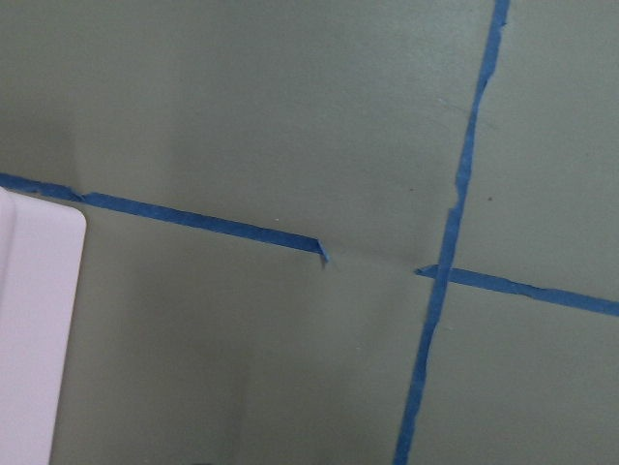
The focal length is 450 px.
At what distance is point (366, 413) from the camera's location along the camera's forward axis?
0.317 meters

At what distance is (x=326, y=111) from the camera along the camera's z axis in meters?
0.321

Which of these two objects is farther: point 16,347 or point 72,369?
point 72,369

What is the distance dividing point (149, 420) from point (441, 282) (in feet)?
0.758

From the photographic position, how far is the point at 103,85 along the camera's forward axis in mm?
325

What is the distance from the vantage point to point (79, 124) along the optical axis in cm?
32.5

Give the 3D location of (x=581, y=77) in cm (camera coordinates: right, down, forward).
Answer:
(19.3, -11.0, 31.8)

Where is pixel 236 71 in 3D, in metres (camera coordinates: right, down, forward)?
(-0.054, -0.115, 0.323)

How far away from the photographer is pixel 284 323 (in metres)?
0.320

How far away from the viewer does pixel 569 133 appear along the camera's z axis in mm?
317

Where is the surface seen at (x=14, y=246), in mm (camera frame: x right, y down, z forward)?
(-154, 8, 232)

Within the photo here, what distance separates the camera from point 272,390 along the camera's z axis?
1.048ft

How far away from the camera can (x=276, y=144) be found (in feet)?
1.056

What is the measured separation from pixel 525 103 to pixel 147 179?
27.6 cm

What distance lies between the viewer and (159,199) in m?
0.323

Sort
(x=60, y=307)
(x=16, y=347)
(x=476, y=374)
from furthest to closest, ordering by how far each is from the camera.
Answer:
(x=476, y=374) → (x=60, y=307) → (x=16, y=347)

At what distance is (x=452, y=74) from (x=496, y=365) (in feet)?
0.687

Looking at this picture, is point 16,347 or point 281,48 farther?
point 281,48

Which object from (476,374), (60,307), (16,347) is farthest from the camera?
(476,374)

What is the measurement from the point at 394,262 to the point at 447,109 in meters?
0.115

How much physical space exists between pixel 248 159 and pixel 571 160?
230 millimetres

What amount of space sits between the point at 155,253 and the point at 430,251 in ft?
0.647

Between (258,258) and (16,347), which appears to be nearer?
(16,347)
